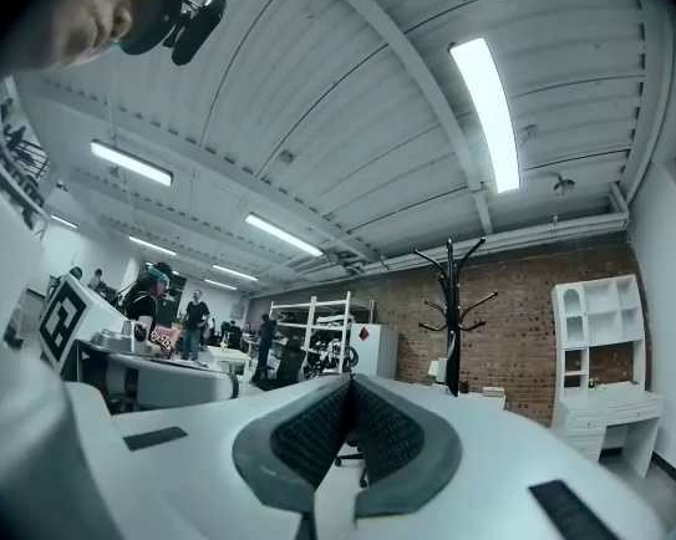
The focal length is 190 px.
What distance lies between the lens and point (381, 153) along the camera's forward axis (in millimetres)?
1573

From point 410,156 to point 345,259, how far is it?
7.460ft

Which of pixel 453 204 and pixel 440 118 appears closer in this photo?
pixel 440 118

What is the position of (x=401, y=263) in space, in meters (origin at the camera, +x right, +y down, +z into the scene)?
(0.967, -0.111, 2.767)

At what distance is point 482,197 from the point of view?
1.521 m

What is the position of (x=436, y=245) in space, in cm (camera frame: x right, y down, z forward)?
(160.0, -41.4, 283.0)

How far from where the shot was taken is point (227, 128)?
1461 mm

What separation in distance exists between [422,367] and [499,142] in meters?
2.699

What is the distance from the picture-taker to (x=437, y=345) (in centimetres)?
227.4

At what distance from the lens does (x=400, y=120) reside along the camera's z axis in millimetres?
1233

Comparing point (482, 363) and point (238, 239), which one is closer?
point (482, 363)

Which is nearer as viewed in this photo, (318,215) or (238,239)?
(318,215)

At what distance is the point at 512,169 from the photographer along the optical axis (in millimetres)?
991

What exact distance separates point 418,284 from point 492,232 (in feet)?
4.304

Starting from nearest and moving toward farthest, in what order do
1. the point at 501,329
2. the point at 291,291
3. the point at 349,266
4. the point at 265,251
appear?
the point at 501,329, the point at 349,266, the point at 265,251, the point at 291,291

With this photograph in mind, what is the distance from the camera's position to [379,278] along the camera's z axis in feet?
11.293

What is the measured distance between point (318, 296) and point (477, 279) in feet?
11.821

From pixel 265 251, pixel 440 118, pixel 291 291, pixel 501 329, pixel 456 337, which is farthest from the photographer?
pixel 291 291

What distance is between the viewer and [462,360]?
6.415 feet

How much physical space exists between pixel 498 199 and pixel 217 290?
22.324 ft

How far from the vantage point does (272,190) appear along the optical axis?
2199 mm

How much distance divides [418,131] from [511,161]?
75.4 cm

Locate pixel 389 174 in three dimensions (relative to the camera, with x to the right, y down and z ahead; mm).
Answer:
(511, -985, 1785)
